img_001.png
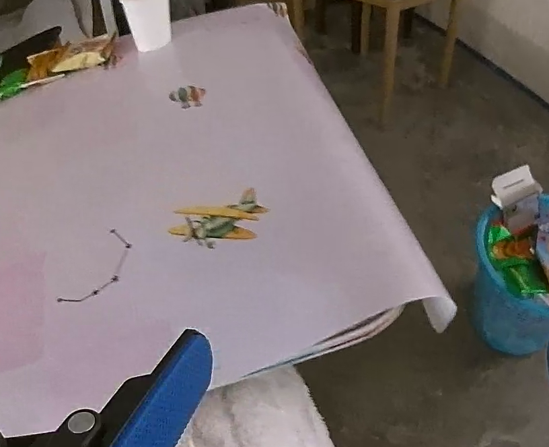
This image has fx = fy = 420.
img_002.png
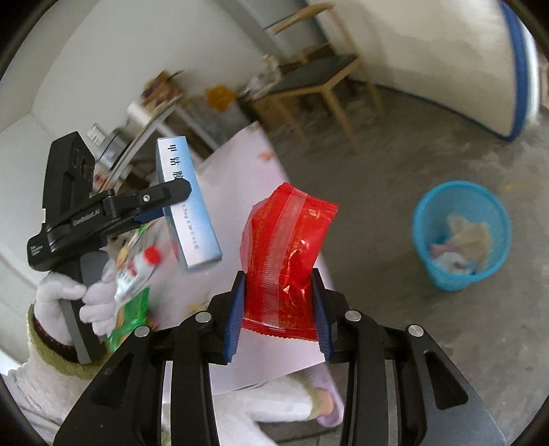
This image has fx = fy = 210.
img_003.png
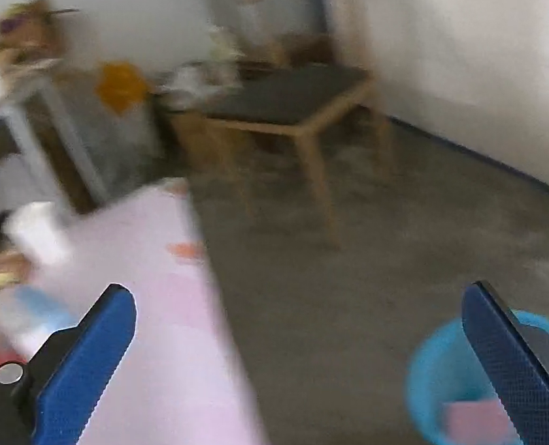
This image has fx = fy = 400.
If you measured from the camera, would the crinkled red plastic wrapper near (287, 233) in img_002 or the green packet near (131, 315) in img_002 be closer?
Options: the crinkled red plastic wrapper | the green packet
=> the crinkled red plastic wrapper
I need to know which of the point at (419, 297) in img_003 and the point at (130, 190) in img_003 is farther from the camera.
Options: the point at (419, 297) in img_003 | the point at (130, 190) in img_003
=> the point at (130, 190) in img_003
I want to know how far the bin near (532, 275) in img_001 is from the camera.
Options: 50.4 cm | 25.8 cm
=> 50.4 cm
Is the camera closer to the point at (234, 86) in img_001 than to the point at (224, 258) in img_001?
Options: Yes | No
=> No
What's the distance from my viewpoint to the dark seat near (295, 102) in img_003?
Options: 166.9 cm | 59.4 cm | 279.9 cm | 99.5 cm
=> 99.5 cm
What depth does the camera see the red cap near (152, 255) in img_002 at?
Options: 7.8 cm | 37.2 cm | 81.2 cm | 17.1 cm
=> 37.2 cm
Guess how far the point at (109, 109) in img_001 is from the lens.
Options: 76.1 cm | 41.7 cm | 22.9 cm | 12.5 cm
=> 41.7 cm
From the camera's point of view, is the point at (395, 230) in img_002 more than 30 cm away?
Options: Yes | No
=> Yes
